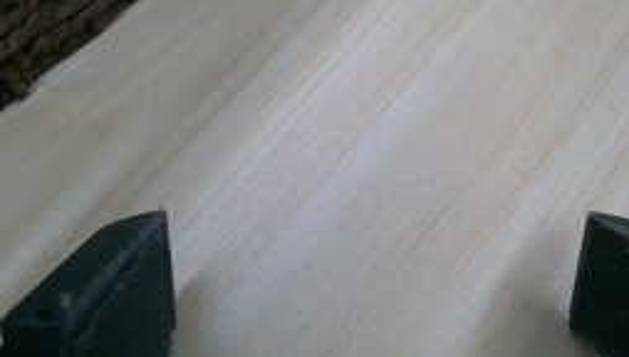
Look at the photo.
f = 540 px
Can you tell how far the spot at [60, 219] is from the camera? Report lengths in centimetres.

11.5 cm

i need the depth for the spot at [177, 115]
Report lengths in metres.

0.129 m

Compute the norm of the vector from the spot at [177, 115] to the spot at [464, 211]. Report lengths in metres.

0.070 m

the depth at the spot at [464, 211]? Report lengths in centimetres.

11.5 cm

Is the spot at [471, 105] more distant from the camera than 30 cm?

Nope

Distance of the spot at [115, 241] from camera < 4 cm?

Nope

